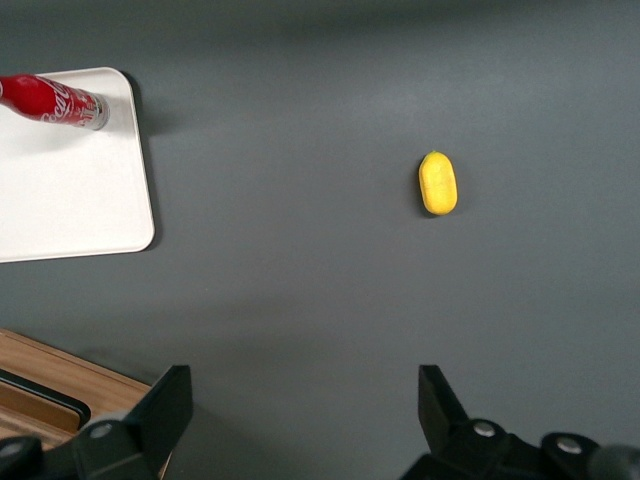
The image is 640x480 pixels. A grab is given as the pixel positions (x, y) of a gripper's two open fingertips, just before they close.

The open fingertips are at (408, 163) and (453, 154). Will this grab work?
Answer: Yes

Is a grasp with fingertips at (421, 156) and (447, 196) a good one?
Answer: No

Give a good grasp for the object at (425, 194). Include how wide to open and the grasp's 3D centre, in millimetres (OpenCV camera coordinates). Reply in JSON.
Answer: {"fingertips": [[411, 188], [457, 178]], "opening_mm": 66, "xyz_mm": [155, -80, 545]}

